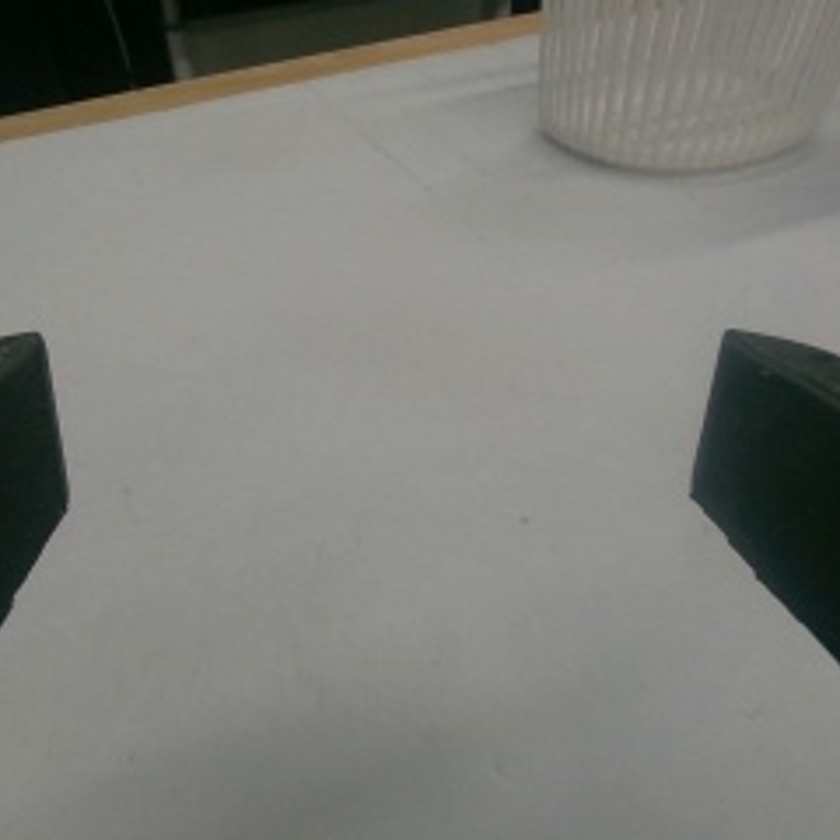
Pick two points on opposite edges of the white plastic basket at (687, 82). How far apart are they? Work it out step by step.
True span ≈ 11.7 cm
Edges: (540, 85), (834, 85)
Apparent span = 834 - 540 = 294 px
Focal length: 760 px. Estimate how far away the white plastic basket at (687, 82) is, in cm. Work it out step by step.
Distance = focal length * true span / apparent span = 760 * 11.7 / 294 = 30.2 cm
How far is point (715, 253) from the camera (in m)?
0.273
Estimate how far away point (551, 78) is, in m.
0.324
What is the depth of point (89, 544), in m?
0.188
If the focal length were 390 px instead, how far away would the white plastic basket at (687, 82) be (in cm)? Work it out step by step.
Distance = focal length * true span / apparent span = 390 * 11.7 / 294 = 15.5 cm
